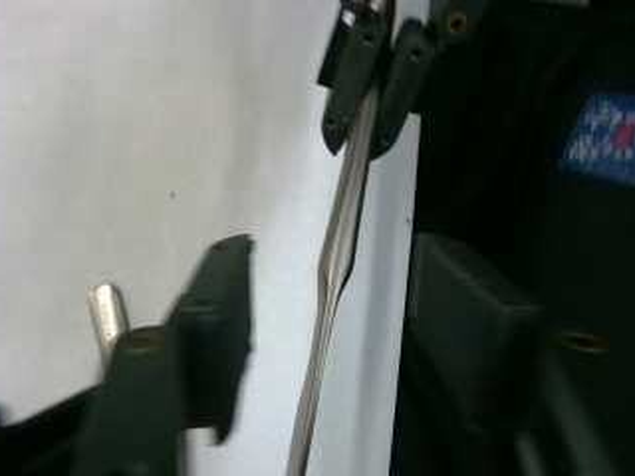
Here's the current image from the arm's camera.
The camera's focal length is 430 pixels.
Is it more than 46 cm from the camera to point <161, 147>? Reply YES or NO. NO
Find the depth of point <342, 342>. Around 19.3 cm
Does point <385, 72> or point <340, 324> sit farther from the camera? Point <340, 324>
Point <56, 316> — depth? Around 18.5 cm
What distance is point <542, 371> from the camera at? Around 6.7 cm
So is point <18, 151> further from the camera than 14 cm, would you say? Reply YES or NO. YES
